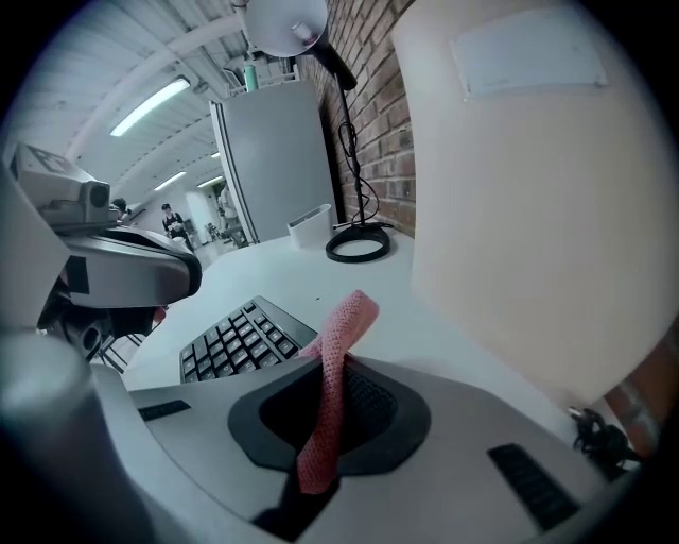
Query: Checking: how far is the cloth seen at (335, 384) from my camera right now?
Result: Approximately 86 millimetres
Query: I need to know which is nearer the camera, the spot at (329, 354) or the spot at (264, 294).
Result: The spot at (329, 354)
Query: Distance, the cloth seen at (335, 384) to the spot at (329, 354)?
Result: Approximately 19 millimetres
Query: I'm trying to figure out if the spot at (343, 189) or the spot at (352, 248) is closer to the camera. Which?
Result: The spot at (352, 248)
